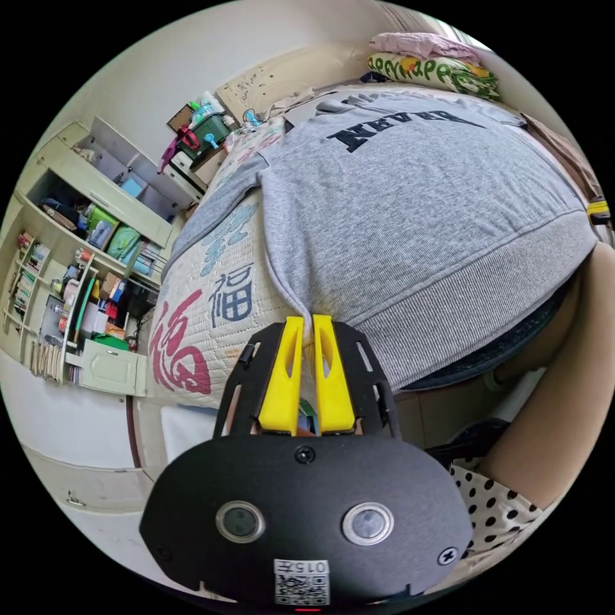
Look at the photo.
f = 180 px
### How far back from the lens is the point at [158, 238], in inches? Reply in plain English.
The point at [158, 238] lies at roughly 76.9 inches from the camera.

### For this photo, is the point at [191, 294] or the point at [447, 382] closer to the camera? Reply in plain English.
Of the point at [191, 294] and the point at [447, 382], nearest the camera position is the point at [447, 382].

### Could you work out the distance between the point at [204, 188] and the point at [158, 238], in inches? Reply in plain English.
The distance of the point at [204, 188] from the point at [158, 238] is about 40.0 inches.

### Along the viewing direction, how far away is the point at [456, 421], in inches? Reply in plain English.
Looking through the camera, the point at [456, 421] is about 19.4 inches away.

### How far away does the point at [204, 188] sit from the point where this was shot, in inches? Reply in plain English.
The depth of the point at [204, 188] is 70.6 inches.

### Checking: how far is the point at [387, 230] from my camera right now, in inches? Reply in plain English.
The distance between the lens and the point at [387, 230] is 7.4 inches.

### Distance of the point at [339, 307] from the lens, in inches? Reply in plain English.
Measured from the camera, the point at [339, 307] is 7.8 inches away.

